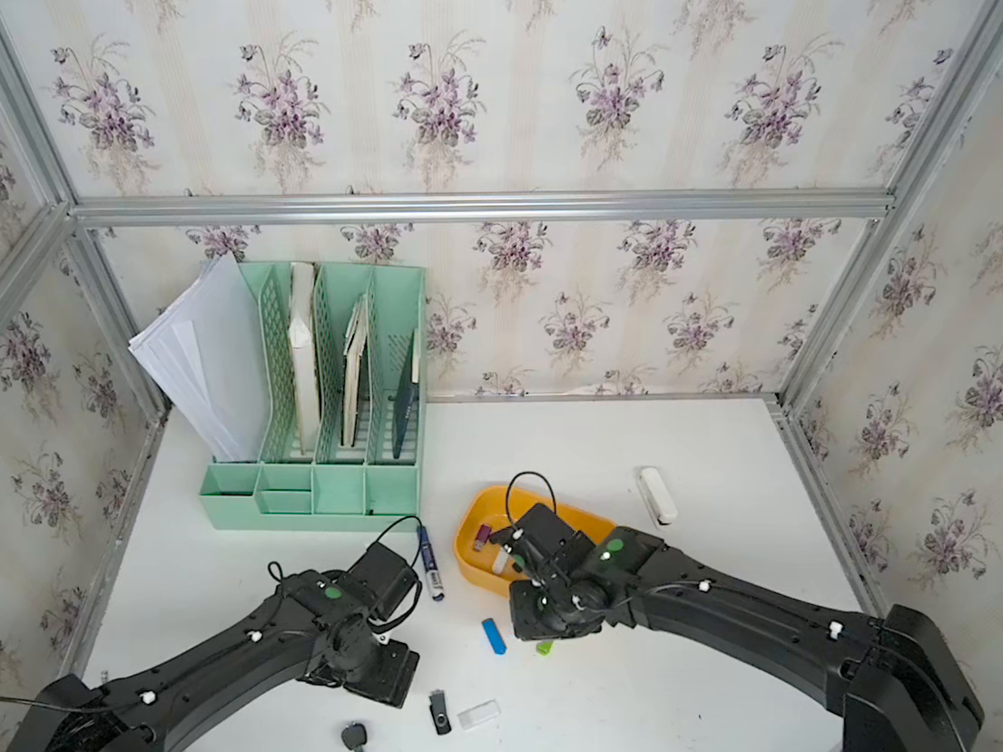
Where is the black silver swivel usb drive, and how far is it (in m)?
(437, 701), 0.873 m
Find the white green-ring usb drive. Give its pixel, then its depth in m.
(451, 667), 0.907 m
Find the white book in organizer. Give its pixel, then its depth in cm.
(308, 429), 107.5 cm
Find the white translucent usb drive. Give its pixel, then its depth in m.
(482, 711), 0.867 m
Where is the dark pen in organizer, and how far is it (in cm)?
(397, 443), 112.2 cm
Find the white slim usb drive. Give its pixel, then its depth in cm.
(533, 699), 88.2 cm
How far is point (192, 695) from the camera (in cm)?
47.4
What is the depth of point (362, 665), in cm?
70.1
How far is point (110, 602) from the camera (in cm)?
97.5
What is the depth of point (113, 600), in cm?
97.9
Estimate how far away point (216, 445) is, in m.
1.025
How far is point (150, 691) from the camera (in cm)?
45.6
